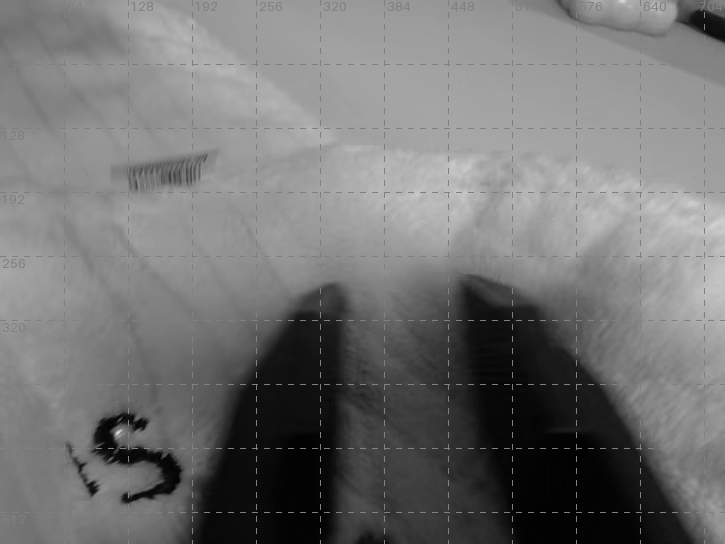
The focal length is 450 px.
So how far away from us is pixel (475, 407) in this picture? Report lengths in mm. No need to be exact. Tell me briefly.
85 mm from the camera.
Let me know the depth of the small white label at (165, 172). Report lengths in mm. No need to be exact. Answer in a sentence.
The camera is 120 mm from the small white label at (165, 172).
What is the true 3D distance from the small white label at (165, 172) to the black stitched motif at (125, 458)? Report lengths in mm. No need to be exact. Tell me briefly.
74 mm
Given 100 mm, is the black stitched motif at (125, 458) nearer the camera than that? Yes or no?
yes
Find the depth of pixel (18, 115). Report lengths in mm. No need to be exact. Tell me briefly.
144 mm, roughly.
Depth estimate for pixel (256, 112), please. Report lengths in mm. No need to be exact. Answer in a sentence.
It's about 156 mm away.
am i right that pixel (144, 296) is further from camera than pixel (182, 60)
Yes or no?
no
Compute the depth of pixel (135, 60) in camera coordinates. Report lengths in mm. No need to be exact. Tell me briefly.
About 171 mm from the camera.
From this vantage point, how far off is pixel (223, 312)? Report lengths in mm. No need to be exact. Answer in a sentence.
It's about 96 mm away.
